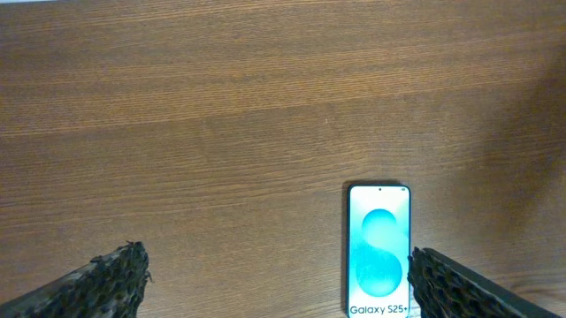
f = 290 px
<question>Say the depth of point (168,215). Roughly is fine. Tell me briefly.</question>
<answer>Approximately 33 cm.</answer>
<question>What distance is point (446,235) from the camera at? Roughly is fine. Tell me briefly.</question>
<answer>Close to 36 cm.</answer>
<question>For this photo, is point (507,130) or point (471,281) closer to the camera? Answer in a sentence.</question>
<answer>The closer one is point (471,281).</answer>
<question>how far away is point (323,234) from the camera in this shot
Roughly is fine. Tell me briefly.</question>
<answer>Around 34 cm.</answer>
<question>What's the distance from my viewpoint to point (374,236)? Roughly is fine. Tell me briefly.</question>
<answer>34 cm from the camera.</answer>
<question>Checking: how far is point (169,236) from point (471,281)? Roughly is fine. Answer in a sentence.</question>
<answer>It's about 31 cm.</answer>
